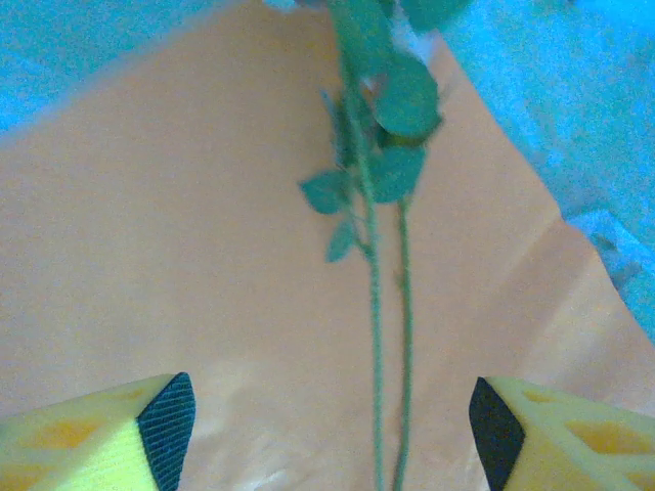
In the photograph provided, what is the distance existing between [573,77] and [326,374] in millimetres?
350

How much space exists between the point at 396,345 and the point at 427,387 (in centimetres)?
4.4

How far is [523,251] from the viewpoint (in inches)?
13.55

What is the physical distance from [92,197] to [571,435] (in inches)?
8.80

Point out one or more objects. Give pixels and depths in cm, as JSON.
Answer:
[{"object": "paper", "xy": [155, 236], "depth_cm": 22.1}]

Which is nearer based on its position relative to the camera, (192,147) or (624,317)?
(192,147)

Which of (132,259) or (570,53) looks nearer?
(132,259)

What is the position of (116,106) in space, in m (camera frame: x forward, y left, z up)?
(0.213, 0.113, 0.074)

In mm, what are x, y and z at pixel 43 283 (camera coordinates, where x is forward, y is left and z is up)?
(199, 142, -19)

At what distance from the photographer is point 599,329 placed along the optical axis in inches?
15.26

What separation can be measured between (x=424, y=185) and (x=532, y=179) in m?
0.120

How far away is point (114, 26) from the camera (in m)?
0.213

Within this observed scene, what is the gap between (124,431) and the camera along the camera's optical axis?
6.7 cm

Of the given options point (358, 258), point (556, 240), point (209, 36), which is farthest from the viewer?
point (556, 240)

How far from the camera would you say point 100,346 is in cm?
20.9

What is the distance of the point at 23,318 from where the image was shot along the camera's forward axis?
0.640 feet

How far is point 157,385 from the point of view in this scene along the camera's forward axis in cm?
8.3

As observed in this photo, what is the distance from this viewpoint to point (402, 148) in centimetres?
24.6
